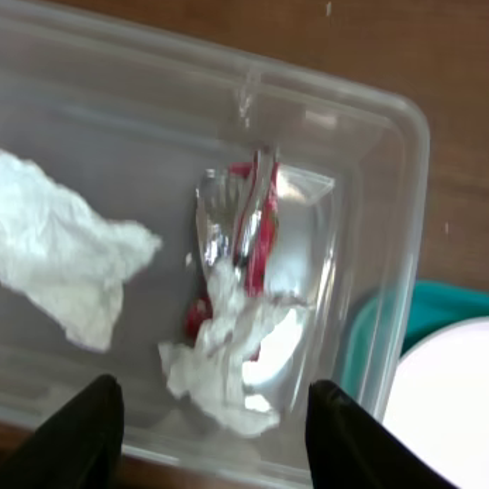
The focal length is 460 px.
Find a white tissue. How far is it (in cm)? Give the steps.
Position in the image: (64, 255)
Opposite edges: (24, 294), (80, 198)
Apparent size = √((80 - 24)² + (294 - 198)²) = 111 px
True size ≈ 6.9 cm
Distance = focal length · true size / apparent size = 460 · 6.9 / 111 = 28.6 cm
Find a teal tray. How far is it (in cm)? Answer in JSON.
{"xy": [446, 305], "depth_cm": 29.6}
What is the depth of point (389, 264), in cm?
20.8
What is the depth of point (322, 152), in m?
0.29
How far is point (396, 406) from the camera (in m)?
0.29
